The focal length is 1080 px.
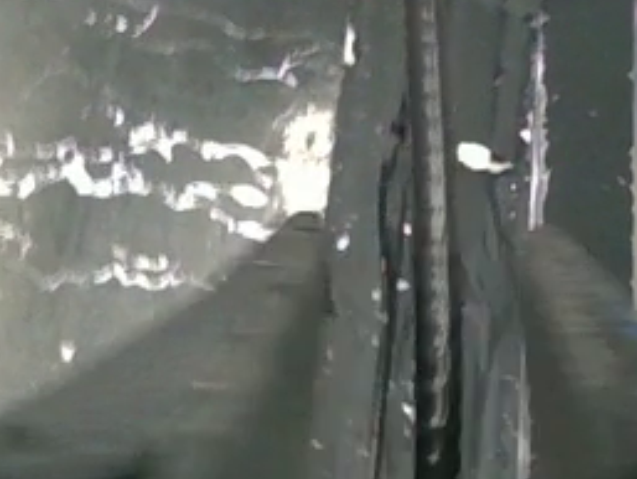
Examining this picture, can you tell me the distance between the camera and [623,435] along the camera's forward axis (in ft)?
0.253

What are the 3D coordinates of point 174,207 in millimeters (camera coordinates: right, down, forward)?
(-60, -15, 470)

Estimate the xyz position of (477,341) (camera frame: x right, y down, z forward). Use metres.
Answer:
(0.073, 0.045, 0.491)

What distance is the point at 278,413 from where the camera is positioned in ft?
0.395

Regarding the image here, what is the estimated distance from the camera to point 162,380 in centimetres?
9.2

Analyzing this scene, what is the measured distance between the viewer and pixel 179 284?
1.517ft

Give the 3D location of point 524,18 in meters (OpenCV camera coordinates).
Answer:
(0.107, -0.114, 0.542)

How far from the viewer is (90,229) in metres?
0.459

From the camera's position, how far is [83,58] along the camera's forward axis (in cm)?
47.6

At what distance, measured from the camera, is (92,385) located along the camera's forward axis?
92 mm

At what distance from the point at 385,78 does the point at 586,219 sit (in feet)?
0.393

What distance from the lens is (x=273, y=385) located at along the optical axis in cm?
11.6

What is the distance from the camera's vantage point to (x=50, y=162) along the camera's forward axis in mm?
462

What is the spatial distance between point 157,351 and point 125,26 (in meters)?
0.406

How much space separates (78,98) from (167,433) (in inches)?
16.11
